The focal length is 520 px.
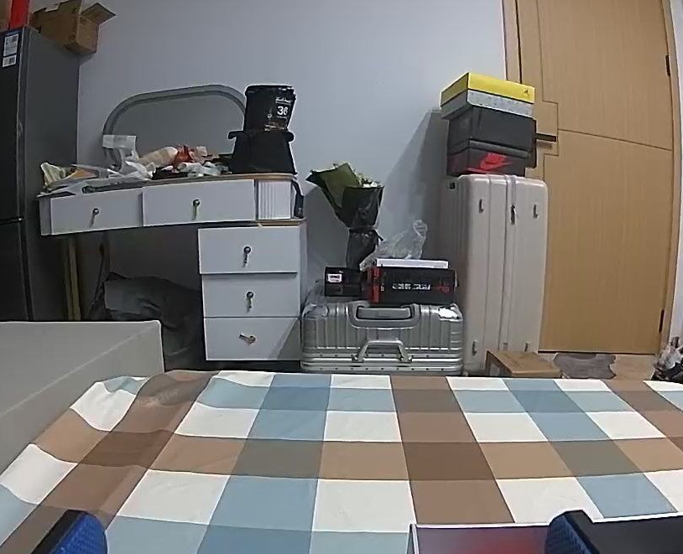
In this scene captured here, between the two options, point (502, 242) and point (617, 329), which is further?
point (617, 329)

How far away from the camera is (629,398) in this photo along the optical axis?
19.42 inches

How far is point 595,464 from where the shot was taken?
1.157 ft

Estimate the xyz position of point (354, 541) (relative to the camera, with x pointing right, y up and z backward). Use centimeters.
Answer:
(0.8, -14.9, -26.6)

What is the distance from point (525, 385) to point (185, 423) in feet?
1.17

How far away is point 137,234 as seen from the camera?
2.08 meters

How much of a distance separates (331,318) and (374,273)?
177mm

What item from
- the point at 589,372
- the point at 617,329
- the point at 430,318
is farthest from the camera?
the point at 617,329

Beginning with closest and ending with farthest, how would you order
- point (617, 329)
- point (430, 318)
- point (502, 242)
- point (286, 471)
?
point (286, 471) → point (430, 318) → point (502, 242) → point (617, 329)

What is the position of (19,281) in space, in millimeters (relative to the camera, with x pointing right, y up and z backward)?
(-1185, 32, -1656)

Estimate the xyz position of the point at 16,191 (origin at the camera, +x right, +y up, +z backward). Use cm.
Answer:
(-117.1, 36.4, -161.1)

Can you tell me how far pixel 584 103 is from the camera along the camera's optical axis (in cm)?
207.0

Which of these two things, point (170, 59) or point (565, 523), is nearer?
point (565, 523)

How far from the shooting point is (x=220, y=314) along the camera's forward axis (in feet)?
5.66

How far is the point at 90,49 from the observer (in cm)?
199.0

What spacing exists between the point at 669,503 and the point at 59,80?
2326 mm

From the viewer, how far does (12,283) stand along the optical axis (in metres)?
1.66

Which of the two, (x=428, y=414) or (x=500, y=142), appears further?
(x=500, y=142)

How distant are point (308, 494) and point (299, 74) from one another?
200.9cm

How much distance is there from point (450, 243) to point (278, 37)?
1129mm

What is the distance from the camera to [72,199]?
1656 mm

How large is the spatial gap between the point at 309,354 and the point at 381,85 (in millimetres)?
1212

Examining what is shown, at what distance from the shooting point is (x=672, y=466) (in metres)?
0.34
